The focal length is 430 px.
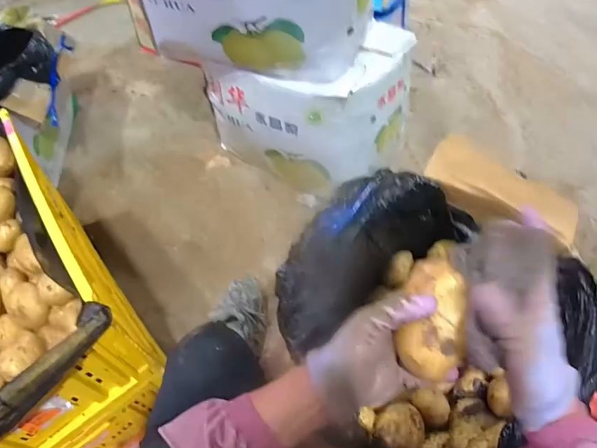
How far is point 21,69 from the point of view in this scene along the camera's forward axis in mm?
925

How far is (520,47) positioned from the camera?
1579mm

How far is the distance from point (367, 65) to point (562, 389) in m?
0.76

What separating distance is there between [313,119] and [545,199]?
47.8 centimetres

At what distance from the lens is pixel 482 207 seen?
655 mm

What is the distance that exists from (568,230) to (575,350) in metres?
0.20

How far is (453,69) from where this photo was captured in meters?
1.42

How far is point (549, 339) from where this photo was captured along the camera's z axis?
28.6 centimetres

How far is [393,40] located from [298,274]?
2.025ft

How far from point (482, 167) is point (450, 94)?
2.481 ft

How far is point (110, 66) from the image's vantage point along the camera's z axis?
1508mm

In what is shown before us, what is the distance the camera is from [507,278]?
309 mm

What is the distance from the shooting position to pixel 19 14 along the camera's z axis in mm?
1805

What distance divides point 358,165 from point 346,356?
27.30 inches

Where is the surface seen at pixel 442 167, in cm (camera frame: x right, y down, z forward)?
(23.8, -9.4, 68.6)

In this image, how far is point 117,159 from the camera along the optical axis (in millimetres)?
1230

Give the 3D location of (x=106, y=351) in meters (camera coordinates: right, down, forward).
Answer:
(-0.255, 0.166, 0.513)

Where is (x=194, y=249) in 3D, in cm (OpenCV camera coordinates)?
(-26.2, 6.4, 106.6)
